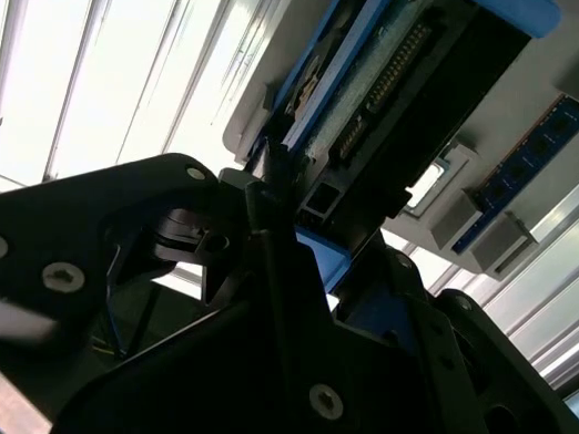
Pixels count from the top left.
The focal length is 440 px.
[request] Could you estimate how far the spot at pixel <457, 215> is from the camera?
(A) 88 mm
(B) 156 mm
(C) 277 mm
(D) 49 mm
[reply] (C)
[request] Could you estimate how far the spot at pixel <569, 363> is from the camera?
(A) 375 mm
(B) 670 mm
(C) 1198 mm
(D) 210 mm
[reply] (A)
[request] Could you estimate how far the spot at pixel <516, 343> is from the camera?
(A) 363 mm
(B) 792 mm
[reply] (A)
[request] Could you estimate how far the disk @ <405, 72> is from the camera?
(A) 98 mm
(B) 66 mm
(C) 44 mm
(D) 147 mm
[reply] (A)
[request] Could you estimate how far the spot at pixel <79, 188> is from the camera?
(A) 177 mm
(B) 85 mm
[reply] (B)
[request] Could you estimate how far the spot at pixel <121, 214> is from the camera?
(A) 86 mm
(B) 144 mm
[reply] (A)
